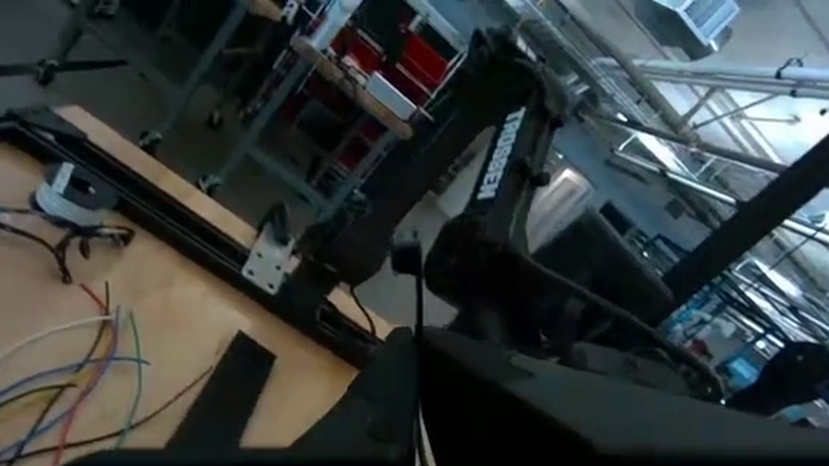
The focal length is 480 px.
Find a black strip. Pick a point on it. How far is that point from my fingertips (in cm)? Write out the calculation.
Where the fingertips would meet: pixel (421, 347), depth ≈ 11.0 cm
Black strip: pixel (209, 430), depth ≈ 37.8 cm
Ahead = object depth - fingertip depth = 37.8 - 11.0 = 26.8 cm
Right of the fingertips ≈ -14.5 cm
Down from the fingertips ≈ 11.4 cm
Distance = √(ahead² + right² + down²) = √(26.8² + (-14.5)² + 11.4²) = 32.5 cm
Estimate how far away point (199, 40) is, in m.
3.214
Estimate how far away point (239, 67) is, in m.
3.156
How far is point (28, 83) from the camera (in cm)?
215.9
